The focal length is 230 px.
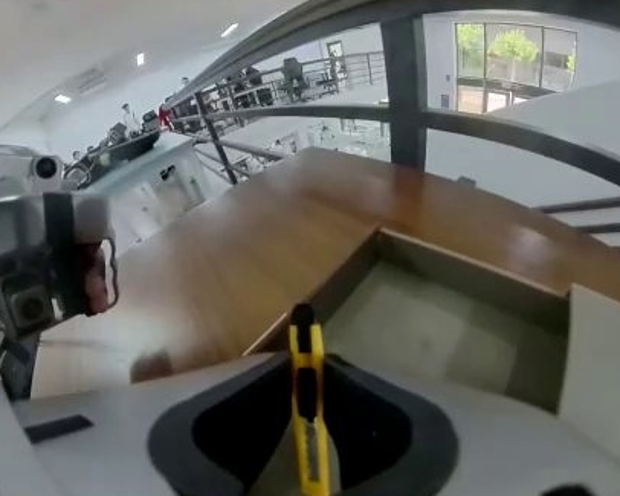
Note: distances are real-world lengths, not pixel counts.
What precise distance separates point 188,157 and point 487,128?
1189mm

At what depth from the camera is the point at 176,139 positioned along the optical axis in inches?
43.79

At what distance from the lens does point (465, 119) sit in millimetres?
276

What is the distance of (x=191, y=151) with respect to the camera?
102.2 centimetres

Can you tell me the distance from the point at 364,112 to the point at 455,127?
7.33 inches

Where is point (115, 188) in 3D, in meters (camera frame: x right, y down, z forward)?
(-0.902, -0.273, 0.870)

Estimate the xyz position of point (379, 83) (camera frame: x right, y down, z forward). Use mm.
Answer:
(1878, -4513, 5344)

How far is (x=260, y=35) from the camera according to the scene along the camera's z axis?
1.572ft

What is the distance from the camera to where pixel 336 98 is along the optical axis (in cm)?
518.7

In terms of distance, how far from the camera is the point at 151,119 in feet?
12.954

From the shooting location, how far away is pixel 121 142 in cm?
105.9

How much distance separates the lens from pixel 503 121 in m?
0.238
